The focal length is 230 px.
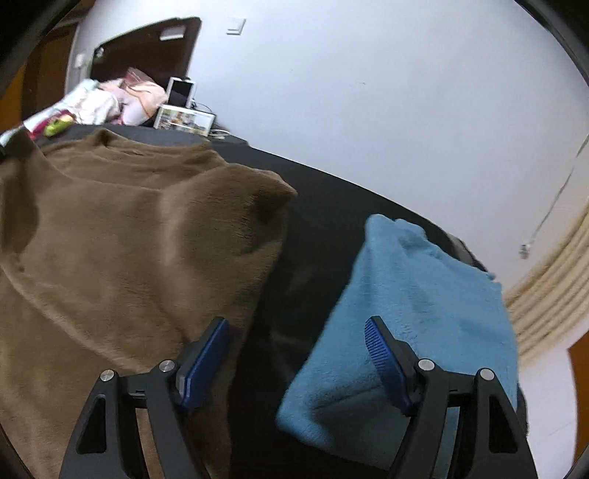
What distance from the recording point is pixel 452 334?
148mm

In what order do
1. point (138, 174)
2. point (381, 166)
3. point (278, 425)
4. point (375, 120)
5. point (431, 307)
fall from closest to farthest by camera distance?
point (278, 425), point (431, 307), point (138, 174), point (375, 120), point (381, 166)

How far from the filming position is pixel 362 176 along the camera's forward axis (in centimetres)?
80.3

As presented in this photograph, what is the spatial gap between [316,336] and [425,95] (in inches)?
32.74

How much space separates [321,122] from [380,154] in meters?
0.249

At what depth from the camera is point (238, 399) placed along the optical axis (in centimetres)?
11.8

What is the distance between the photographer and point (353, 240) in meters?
0.281

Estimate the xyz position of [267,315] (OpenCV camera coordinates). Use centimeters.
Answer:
(-2.3, 4.3, 17.2)

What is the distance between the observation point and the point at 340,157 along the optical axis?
795 mm

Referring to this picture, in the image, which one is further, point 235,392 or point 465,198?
point 465,198

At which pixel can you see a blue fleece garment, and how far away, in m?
[423,302], 0.166 m

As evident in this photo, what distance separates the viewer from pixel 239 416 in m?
0.110

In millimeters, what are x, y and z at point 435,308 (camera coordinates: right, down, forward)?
(117, 42, 165)

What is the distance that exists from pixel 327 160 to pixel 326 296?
29.63 inches

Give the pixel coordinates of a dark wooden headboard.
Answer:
[147, 48]

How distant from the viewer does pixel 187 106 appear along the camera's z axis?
69.1 cm

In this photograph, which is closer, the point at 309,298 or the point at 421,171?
the point at 309,298

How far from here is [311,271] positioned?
0.723 feet

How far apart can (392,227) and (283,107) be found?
788 millimetres
